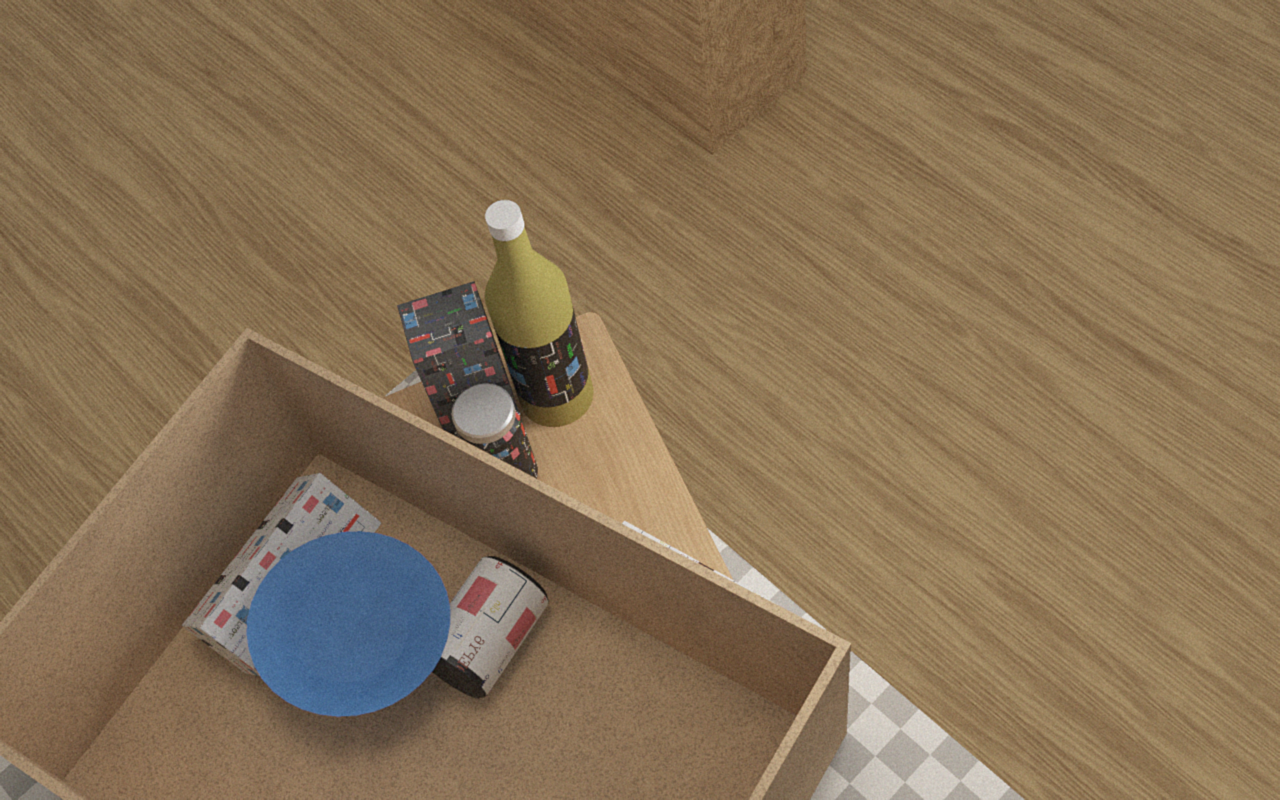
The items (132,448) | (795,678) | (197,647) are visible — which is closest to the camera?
(795,678)

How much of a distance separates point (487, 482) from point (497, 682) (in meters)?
0.209

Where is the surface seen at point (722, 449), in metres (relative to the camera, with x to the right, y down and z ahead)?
(0.126, 0.076, 2.312)

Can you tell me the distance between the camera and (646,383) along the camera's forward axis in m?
2.385

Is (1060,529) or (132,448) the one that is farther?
(132,448)

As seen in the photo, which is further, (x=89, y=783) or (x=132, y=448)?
(x=132, y=448)

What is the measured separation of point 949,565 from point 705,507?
367 mm

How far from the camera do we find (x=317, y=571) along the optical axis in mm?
1367

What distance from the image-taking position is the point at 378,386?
7.985 feet

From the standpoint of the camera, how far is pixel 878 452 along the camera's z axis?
228.2cm

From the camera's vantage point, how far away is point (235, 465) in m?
1.403

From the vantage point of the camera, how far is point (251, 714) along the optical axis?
1390mm

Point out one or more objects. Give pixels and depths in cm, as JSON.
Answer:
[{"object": "box", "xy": [452, 347], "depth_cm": 135.2}, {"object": "can", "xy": [488, 625], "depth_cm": 133.4}]

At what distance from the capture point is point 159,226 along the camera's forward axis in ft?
8.687

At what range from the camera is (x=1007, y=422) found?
2.285m

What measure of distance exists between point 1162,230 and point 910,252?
0.402 meters

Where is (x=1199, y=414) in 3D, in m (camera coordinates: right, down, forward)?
(0.836, 0.022, 2.259)

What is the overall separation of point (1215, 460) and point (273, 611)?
1.466m
